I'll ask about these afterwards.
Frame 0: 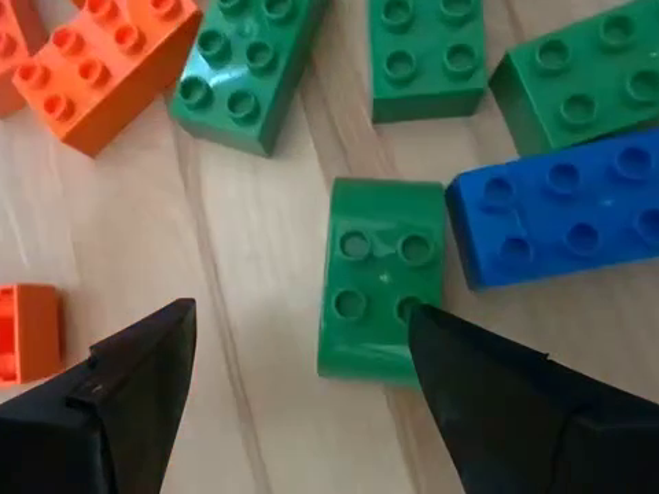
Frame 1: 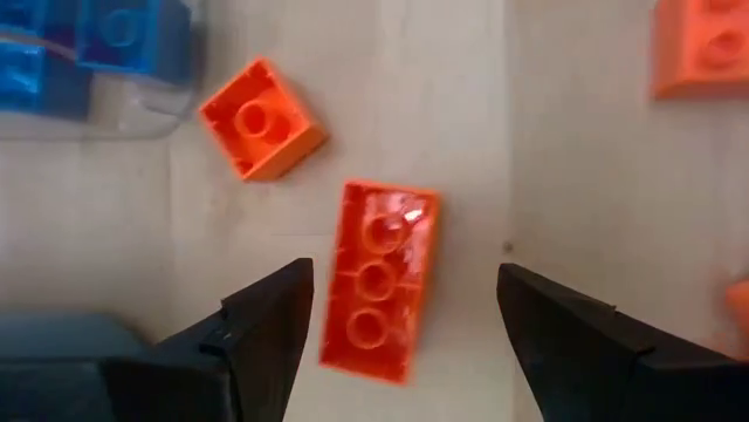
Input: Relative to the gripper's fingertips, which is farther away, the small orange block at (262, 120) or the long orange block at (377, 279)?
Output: the small orange block
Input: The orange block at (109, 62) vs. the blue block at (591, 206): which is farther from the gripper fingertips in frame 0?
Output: the orange block
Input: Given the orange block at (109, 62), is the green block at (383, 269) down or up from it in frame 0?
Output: down
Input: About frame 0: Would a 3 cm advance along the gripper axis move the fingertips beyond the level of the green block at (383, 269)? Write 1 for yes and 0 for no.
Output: 1
